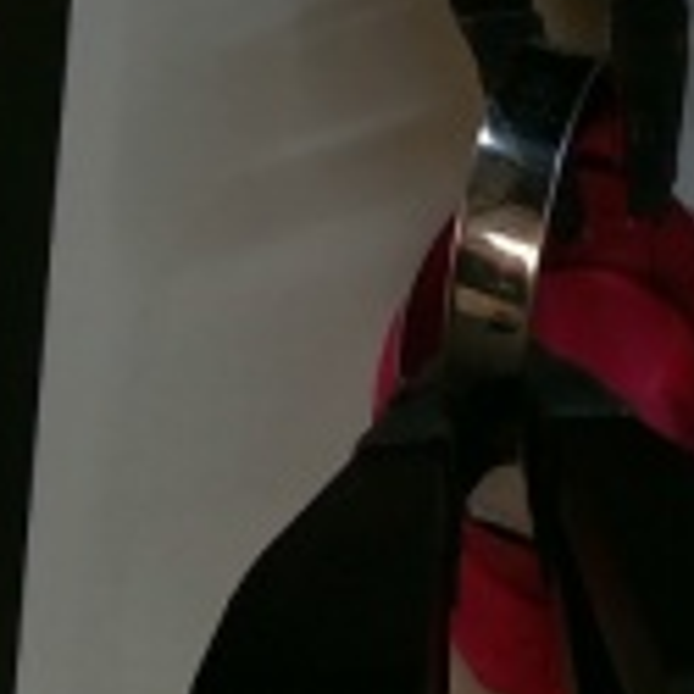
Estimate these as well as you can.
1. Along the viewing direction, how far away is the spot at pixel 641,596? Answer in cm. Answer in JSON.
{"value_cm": 8.1}
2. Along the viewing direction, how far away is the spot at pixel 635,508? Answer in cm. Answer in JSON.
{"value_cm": 9.5}
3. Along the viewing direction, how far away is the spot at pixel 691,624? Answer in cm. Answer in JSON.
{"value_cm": 7.5}
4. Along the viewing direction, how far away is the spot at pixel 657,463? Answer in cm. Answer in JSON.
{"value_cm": 10.4}
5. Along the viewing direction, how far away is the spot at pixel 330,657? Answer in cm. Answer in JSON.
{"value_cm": 7.7}
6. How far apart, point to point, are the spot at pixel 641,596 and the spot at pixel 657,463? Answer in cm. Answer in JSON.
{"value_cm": 2.7}
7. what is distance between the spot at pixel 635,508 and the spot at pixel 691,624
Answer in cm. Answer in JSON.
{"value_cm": 2.1}
